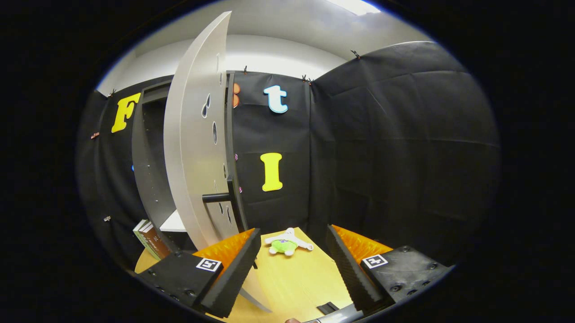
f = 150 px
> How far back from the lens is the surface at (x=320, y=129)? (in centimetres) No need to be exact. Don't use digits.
one hundred nineteen centimetres
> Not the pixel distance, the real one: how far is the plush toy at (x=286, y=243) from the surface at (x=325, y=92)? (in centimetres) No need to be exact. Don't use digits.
one hundred twenty-seven centimetres
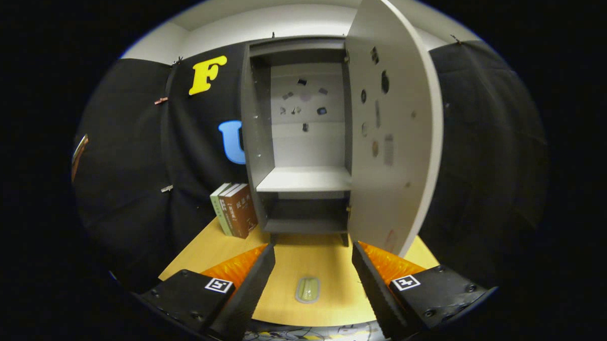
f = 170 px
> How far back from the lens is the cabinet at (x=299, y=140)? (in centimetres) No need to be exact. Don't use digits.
seventy-seven centimetres
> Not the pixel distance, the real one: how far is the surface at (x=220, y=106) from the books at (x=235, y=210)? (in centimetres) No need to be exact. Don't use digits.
sixty-five centimetres
